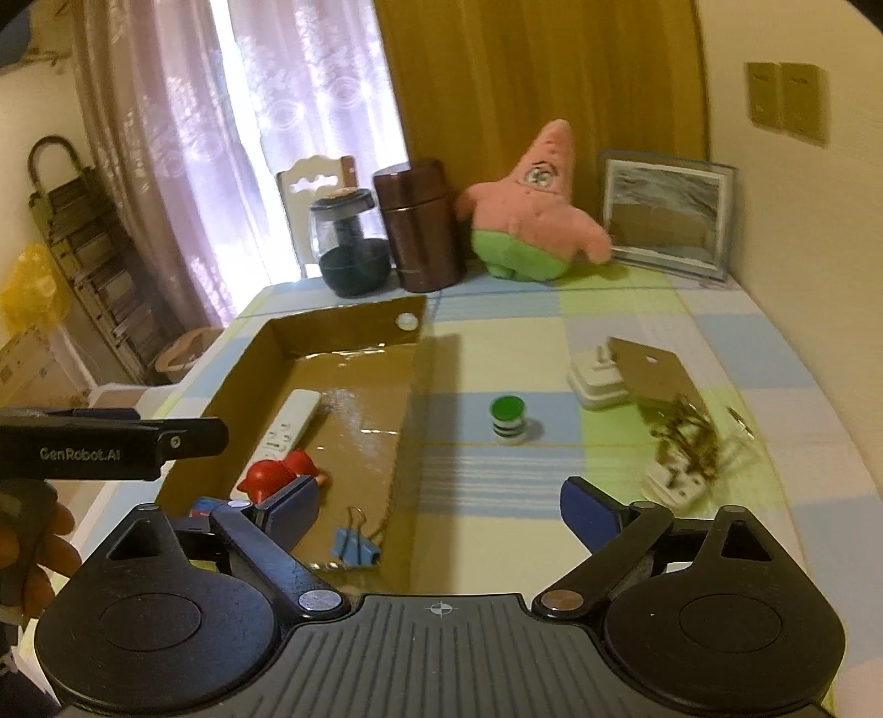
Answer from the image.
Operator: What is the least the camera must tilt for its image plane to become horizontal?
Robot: Roughly 55 deg.
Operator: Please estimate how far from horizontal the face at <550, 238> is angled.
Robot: Roughly 81 deg.
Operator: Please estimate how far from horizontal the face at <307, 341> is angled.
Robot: Roughly 84 deg.
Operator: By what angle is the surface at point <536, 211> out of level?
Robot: Roughly 54 deg.
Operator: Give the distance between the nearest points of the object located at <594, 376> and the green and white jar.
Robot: Roughly 0.058 metres.
